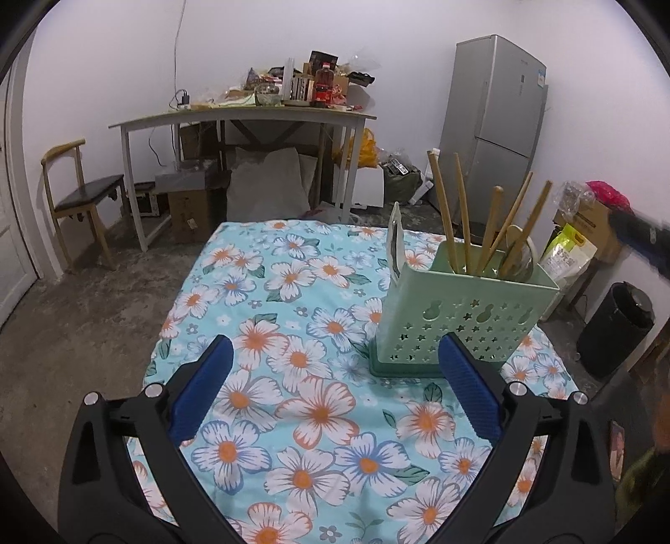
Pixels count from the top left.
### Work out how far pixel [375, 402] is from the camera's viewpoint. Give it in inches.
Approximately 8.6 inches.

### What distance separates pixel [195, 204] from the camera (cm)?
I'd estimate 116.4 centimetres.

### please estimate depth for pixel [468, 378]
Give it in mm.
The depth is 78 millimetres.

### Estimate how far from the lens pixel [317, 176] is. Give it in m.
Depth: 1.603 metres.

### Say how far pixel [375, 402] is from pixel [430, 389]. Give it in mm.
The distance is about 73 millimetres.

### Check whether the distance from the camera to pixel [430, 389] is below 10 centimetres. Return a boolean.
false

